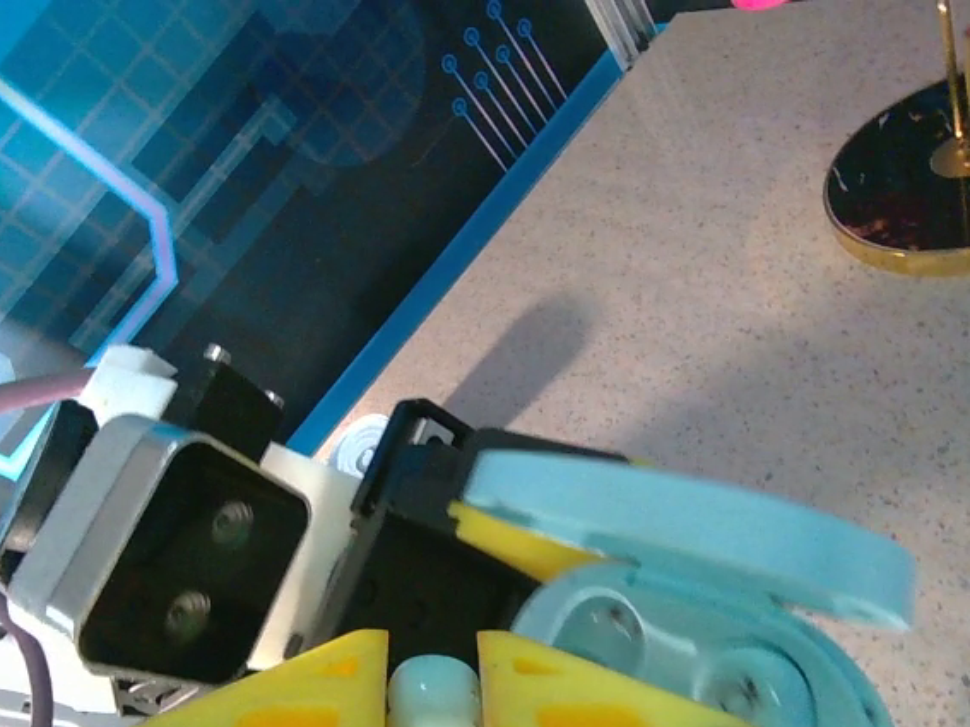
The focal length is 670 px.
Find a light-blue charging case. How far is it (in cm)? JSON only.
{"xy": [686, 614], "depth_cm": 10.0}
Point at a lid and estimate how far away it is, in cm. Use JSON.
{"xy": [702, 531], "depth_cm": 7.3}
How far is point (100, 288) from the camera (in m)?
0.61
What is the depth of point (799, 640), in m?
0.09
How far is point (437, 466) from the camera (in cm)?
15.1
